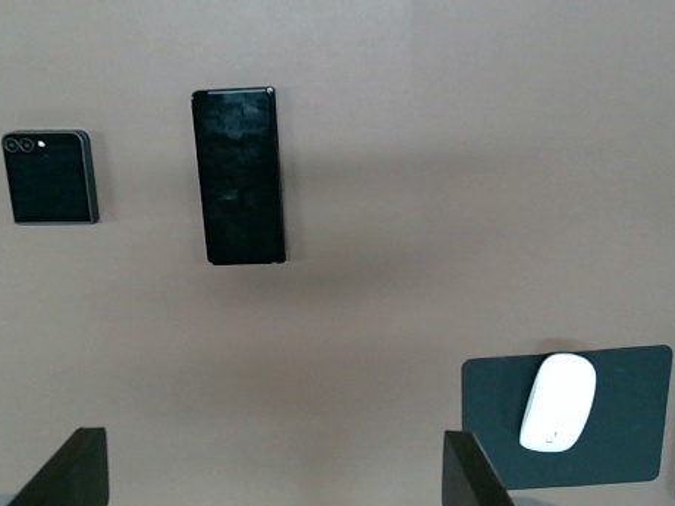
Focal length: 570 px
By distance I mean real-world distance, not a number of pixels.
Between the spot at pixel (552,184) and the spot at pixel (22,283), what's the distance? Answer: 19.7 inches
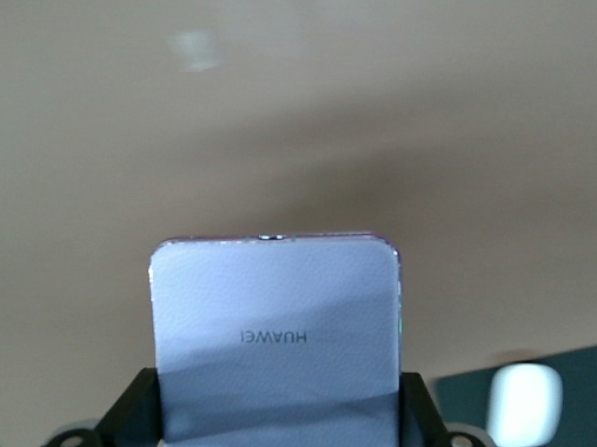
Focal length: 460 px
Between the spot at pixel (170,391) and the spot at pixel (312,321), what's the distance? Answer: 1.9 inches
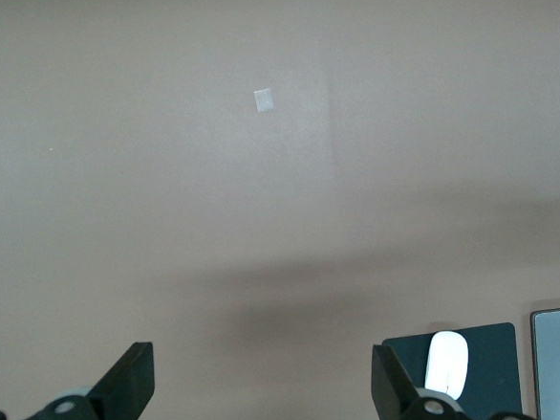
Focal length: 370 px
Between the spot at pixel (335,195) and the spot at pixel (337,187), what's the distance? Answer: 0.5 inches
